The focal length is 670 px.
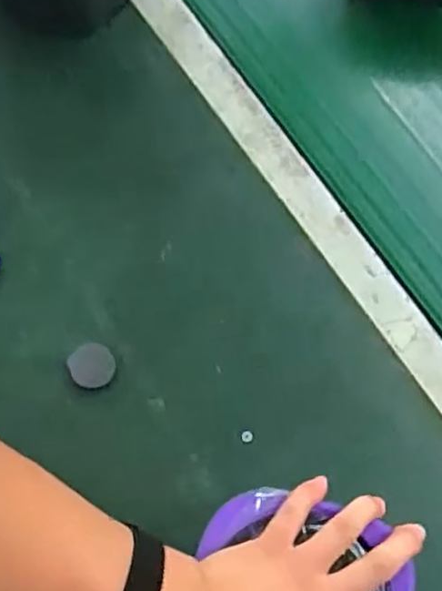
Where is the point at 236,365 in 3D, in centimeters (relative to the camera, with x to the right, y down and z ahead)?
(1.3, 6.0, 56.3)

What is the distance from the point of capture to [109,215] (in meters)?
0.619

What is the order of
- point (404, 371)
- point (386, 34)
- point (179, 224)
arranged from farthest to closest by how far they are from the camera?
point (386, 34)
point (179, 224)
point (404, 371)

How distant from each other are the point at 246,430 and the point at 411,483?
14.1cm

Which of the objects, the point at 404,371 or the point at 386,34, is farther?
the point at 386,34

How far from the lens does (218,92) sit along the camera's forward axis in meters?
0.650

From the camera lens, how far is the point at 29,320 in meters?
0.599

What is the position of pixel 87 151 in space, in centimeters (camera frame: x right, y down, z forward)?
(-11.4, -12.1, 63.9)

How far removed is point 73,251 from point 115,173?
79 millimetres

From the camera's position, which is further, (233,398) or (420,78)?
(420,78)

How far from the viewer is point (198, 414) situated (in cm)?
55.2

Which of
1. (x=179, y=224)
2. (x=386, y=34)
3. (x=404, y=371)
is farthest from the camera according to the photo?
(x=386, y=34)

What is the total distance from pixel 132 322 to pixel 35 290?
0.089 meters

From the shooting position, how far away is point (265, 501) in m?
0.420

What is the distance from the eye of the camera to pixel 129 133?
0.639 metres

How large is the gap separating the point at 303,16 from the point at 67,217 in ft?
1.042

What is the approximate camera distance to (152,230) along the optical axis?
0.612 meters

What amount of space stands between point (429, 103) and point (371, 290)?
21.1 centimetres

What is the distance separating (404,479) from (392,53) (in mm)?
424

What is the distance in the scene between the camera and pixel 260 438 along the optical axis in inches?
21.23

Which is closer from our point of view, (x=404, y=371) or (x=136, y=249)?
(x=404, y=371)

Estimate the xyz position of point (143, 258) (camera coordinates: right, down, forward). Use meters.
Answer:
(-0.065, -0.029, 0.608)

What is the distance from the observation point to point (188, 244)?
60.5 centimetres
